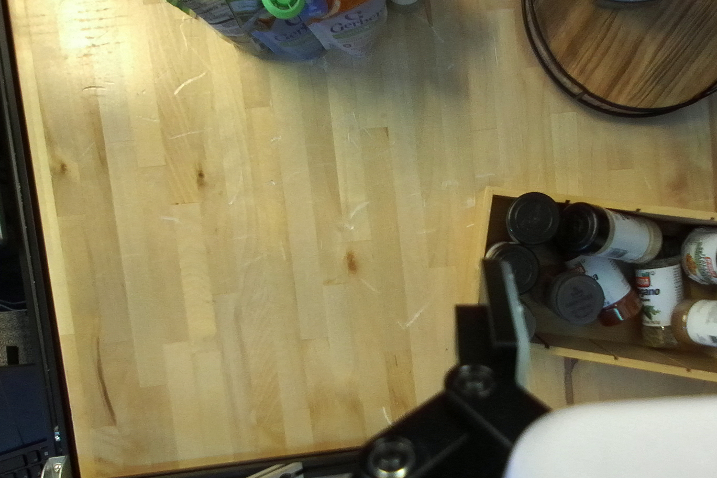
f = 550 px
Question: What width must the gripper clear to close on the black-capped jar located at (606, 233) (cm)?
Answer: Approximately 4.1 centimeters.

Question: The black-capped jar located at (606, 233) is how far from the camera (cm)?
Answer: The camera is 47.0 centimeters from the black-capped jar located at (606, 233).

